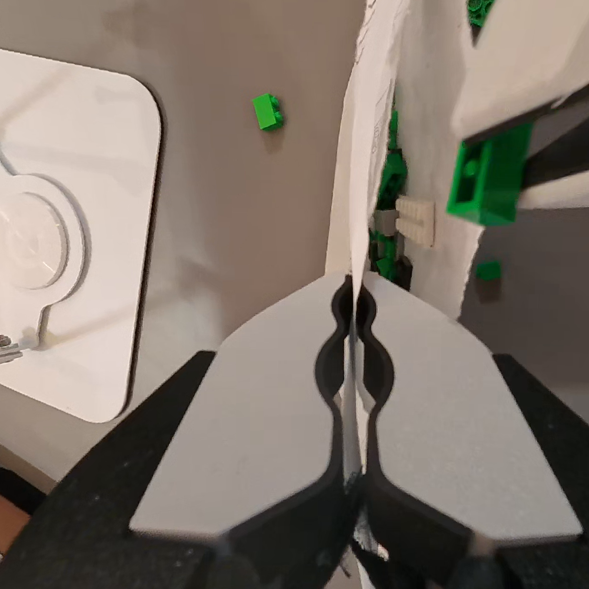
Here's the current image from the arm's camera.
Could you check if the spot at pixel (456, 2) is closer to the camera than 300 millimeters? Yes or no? yes
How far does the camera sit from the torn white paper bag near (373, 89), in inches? 4.4 inches
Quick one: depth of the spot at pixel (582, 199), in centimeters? 8.1 centimeters
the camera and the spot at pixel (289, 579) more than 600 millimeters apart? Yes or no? no
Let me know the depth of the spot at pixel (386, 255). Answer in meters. 0.159 meters
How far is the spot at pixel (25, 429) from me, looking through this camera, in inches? 14.9 inches
